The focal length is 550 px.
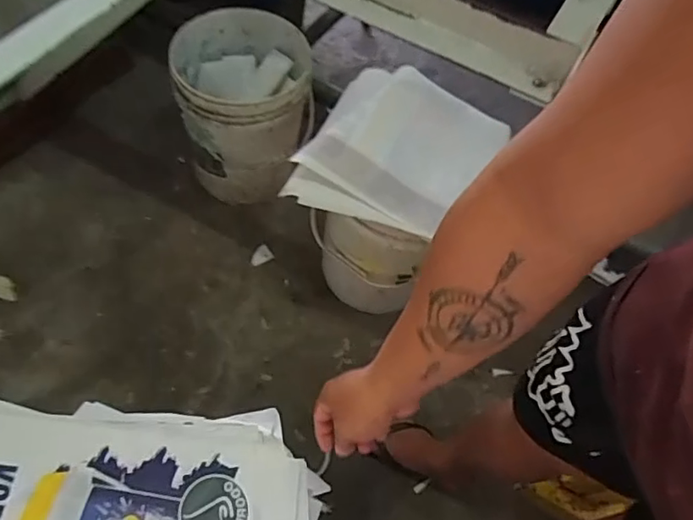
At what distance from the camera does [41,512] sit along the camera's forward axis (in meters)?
0.55

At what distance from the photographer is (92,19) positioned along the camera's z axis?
593 mm

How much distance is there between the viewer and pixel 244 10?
1.20m

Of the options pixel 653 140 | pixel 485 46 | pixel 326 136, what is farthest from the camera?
pixel 326 136

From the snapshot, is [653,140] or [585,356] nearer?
[653,140]

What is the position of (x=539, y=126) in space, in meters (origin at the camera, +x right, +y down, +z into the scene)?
(0.111, -0.078, 0.326)

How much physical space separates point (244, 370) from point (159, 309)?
9.57 inches

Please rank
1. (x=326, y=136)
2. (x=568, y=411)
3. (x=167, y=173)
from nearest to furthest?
(x=568, y=411), (x=326, y=136), (x=167, y=173)

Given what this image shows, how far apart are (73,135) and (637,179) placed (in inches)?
55.85

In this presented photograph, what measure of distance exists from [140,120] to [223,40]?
37.1cm

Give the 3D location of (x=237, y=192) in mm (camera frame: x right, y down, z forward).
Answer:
(-278, -171, 1354)

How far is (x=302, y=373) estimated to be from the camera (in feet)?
3.94

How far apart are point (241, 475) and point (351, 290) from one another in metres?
0.69

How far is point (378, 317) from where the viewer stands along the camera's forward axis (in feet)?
4.26

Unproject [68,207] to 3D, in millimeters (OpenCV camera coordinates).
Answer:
(-676, -129, 1265)

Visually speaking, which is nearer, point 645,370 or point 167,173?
point 645,370

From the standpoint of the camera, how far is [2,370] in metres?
1.06

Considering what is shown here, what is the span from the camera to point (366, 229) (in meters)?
0.97

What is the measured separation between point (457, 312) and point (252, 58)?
1.06 m

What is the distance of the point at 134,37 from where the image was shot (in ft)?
5.01

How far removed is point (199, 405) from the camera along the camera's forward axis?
1.12 meters

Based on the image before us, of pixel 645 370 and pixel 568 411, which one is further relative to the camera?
pixel 568 411

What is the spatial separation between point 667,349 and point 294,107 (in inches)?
33.61
